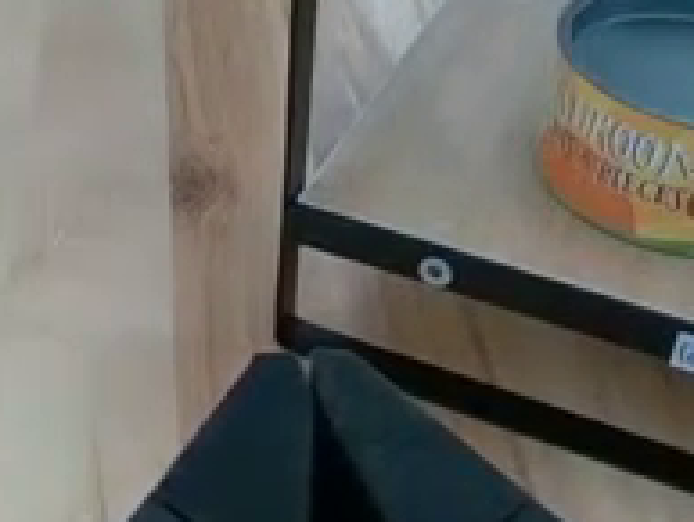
The depth of pixel column 311, row 181 is 28cm.
As far as I can tell, pixel column 530, row 282 is 26cm from the camera.
Seen from the camera, pixel column 239, row 131 lies at a depth of 38cm.
The extra depth of pixel column 537, row 451 over pixel column 404, row 498 is 21cm.
From the lens, pixel column 681, row 174 is about 26cm away.
